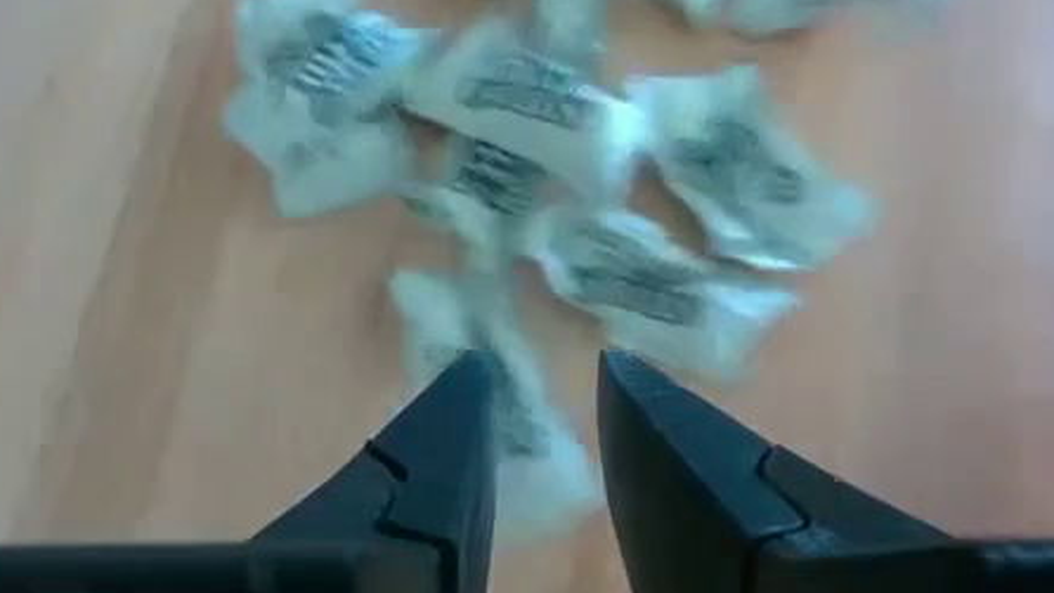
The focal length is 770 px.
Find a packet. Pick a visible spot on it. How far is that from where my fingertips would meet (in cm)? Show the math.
Where the fingertips would meet: pixel (565, 393), depth ≈ 10.9 cm
Packet: pixel (781, 213), depth ≈ 16.4 cm
Forward = object depth - fingertip depth = 16.4 - 10.9 = 5.5 cm
Right of the fingertips ≈ 5.1 cm
Down from the fingertips ≈ -2.9 cm
Straight-line distance = √(forward² + right² + down²) = √(5.5² + 5.1² + (-2.9)²) = 8.0 cm
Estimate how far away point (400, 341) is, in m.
0.161
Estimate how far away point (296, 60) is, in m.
0.163
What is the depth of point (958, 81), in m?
0.179
